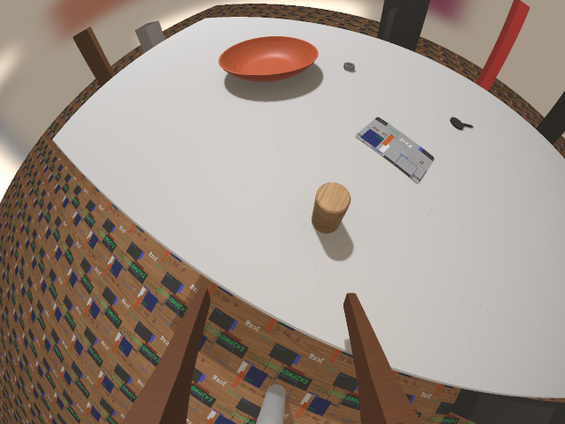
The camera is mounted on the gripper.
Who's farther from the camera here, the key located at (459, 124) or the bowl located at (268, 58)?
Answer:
bowl
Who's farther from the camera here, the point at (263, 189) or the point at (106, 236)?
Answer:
point at (106, 236)
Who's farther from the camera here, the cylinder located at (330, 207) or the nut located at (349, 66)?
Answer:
nut
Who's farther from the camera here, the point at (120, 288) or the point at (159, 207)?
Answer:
point at (120, 288)
